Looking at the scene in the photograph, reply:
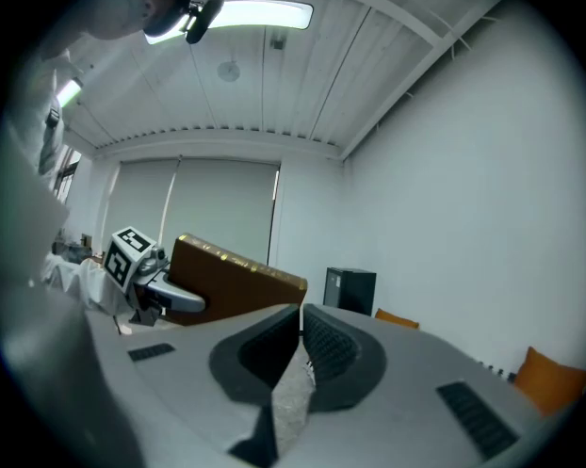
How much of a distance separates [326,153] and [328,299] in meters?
2.051

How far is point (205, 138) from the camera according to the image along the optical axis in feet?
5.764

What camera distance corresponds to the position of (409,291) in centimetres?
86.9

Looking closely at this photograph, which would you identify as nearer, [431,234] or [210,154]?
[431,234]

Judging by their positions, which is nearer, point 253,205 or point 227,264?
point 227,264

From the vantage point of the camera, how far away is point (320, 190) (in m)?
2.022

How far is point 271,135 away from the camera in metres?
1.903

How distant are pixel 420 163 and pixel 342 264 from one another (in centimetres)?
151.9

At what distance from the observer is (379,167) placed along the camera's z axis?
137.2 centimetres

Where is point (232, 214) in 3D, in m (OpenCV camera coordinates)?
(-0.901, -0.293, 2.007)

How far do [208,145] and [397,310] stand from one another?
10.435ft

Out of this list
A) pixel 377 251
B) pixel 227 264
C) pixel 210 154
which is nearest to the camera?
pixel 227 264

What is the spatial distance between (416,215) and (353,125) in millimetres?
1471

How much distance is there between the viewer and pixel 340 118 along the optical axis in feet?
4.887

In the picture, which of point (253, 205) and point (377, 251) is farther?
point (253, 205)

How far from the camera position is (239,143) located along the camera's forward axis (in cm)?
187.3

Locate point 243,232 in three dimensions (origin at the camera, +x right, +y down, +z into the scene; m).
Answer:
(-0.715, -0.027, 1.995)

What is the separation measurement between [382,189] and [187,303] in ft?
5.580

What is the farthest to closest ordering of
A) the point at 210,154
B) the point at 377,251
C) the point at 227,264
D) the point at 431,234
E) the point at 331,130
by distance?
1. the point at 210,154
2. the point at 331,130
3. the point at 377,251
4. the point at 431,234
5. the point at 227,264

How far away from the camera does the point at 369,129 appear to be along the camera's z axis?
135.4 cm

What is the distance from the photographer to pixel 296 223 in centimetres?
191.2

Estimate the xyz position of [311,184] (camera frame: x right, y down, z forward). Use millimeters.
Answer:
(269, -740, 2017)

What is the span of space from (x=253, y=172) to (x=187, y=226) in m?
1.323
